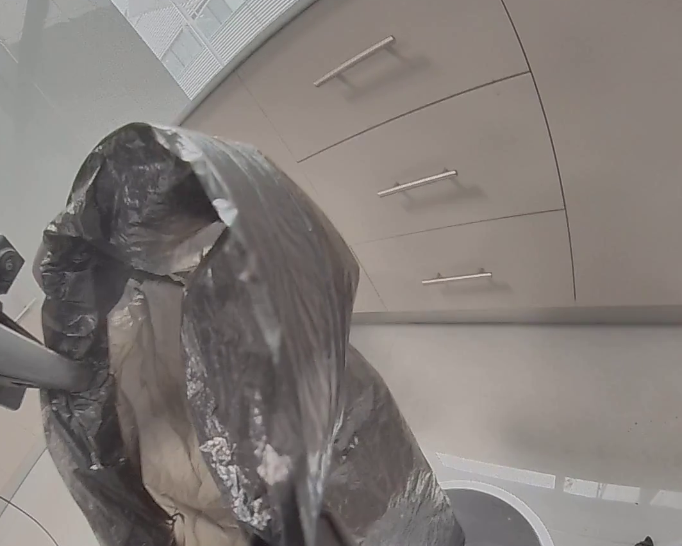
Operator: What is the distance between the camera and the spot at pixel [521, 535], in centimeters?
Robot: 30.5 centimeters.
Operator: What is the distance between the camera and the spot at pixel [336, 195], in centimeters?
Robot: 70.1 centimeters.
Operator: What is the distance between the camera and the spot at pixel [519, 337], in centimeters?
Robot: 74.8 centimeters.
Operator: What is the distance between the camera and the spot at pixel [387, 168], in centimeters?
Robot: 60.7 centimeters.
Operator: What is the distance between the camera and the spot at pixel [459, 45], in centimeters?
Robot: 41.7 centimeters.
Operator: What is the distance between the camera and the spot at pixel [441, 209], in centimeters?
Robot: 61.7 centimeters.
